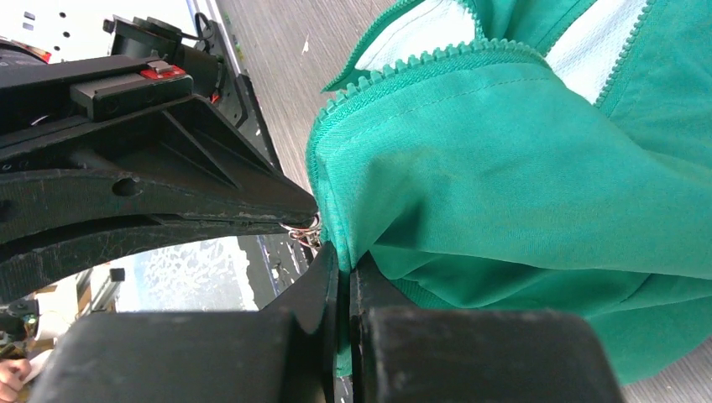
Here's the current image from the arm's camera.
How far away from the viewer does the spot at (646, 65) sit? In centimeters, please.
About 18.3 cm.

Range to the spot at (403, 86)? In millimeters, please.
I'd say 104 mm.

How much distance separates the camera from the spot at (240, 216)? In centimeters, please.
I'd estimate 15.4 cm.

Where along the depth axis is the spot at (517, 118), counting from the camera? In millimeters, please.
Approximately 109 mm.

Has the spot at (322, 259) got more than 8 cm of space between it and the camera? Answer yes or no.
yes

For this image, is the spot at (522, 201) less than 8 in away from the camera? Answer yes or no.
yes

